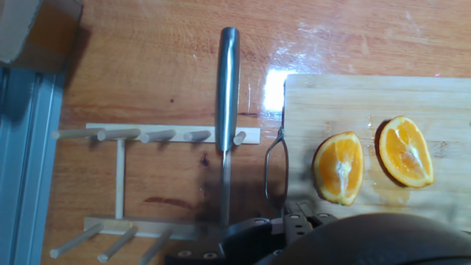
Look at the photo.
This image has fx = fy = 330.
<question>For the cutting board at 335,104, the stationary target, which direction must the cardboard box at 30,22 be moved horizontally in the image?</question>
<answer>right</answer>
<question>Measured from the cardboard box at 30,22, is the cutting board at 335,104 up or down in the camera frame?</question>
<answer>down</answer>
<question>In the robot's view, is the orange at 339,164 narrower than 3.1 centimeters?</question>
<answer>No.</answer>
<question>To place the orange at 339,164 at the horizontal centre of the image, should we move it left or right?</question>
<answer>left</answer>
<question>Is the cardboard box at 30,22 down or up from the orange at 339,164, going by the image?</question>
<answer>up</answer>
